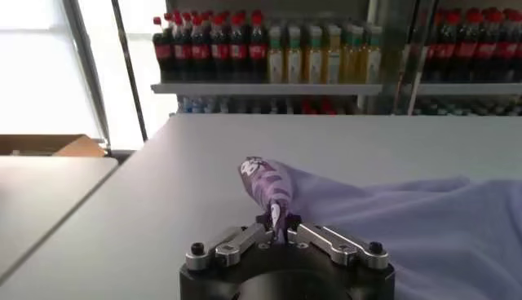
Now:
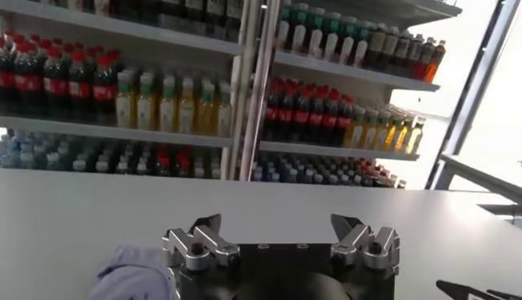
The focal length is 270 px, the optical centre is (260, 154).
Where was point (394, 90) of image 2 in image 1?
out of view
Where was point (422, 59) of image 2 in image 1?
out of view
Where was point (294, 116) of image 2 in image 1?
[457, 51]
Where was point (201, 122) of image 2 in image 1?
[348, 70]
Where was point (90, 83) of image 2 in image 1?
[247, 44]
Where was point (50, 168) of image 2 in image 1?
hidden
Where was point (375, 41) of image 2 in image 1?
out of view
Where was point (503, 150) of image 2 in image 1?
out of view
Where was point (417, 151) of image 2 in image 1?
out of view
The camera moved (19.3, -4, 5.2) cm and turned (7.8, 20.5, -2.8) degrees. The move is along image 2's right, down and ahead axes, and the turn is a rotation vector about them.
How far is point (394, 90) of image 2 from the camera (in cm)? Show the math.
Same point in image 1: out of view, so can't triangulate
Depth: about 157.7 cm
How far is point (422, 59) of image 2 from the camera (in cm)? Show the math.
Same point in image 1: out of view, so can't triangulate
Depth: about 124.4 cm
